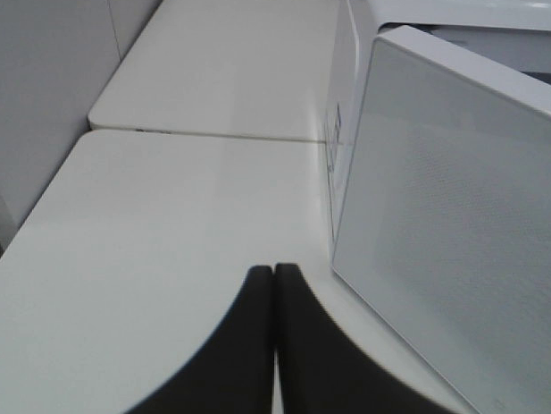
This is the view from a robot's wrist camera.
Checking pixel column 278, row 113 against pixel column 274, row 12, the farther from the camera turns out to be pixel column 274, row 12.
Of pixel column 145, row 88 and pixel column 288, row 375, the one sitting further away is pixel column 145, row 88.
Taking pixel column 396, row 185 as the reference, pixel column 230, row 22 is farther away by 618 mm.
From where the picture was taken, pixel column 141, row 291 is about 438 mm away.
